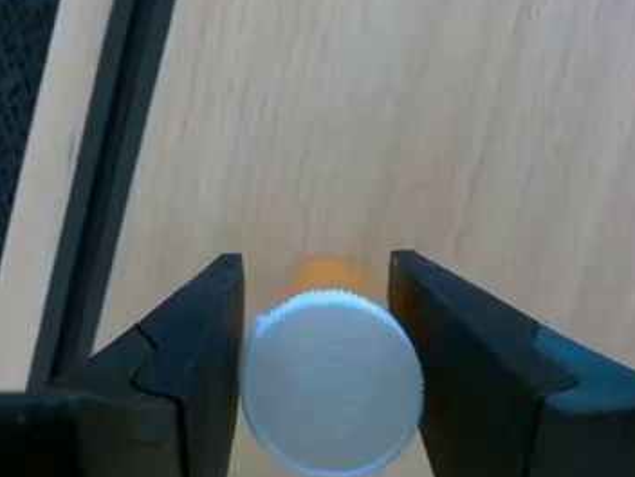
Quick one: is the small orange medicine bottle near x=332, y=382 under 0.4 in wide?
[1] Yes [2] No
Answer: 2
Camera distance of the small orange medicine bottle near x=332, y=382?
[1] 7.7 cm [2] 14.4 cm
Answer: 1
